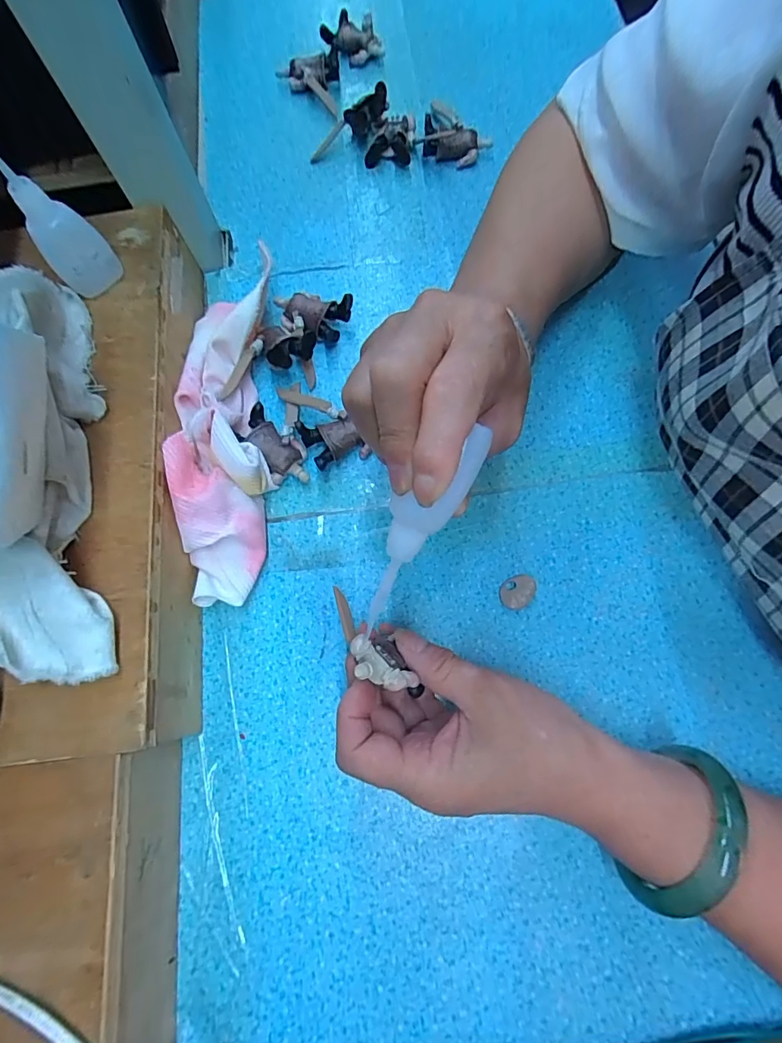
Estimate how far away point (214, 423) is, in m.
0.284
